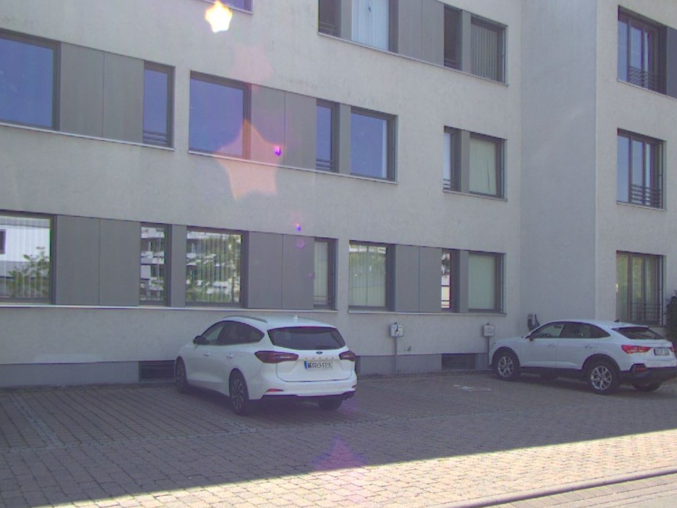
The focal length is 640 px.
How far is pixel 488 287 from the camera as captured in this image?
19.7 metres

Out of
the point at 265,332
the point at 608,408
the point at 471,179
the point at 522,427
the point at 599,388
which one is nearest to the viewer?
the point at 522,427

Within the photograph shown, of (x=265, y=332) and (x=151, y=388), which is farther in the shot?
(x=151, y=388)

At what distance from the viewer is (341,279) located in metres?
16.1

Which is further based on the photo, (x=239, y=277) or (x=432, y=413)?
(x=239, y=277)

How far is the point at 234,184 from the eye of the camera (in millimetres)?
14641

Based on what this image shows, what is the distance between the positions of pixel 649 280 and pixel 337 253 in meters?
9.87

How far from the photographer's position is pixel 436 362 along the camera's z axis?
17.7m

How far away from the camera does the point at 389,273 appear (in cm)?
1698

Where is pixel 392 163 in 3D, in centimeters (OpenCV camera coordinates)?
(141, -225, 1721)

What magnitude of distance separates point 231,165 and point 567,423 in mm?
8948

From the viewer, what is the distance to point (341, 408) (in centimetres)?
990

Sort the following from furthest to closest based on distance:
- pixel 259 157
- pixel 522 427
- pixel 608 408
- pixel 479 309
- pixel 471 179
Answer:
pixel 471 179
pixel 479 309
pixel 259 157
pixel 608 408
pixel 522 427

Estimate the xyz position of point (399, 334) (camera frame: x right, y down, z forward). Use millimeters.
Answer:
(1620, 2063, 16990)

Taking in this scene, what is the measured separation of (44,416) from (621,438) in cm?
755

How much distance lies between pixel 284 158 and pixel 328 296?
11.1 feet

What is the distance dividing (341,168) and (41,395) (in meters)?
8.83

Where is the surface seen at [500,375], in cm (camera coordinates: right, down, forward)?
(397, 288, 1581)

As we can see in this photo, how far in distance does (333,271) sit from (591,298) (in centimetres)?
705

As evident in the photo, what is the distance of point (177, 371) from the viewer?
463 inches

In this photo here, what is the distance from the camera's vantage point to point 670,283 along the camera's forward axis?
19355 mm

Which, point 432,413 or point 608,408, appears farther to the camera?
point 608,408

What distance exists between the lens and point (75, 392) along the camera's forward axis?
10547 mm
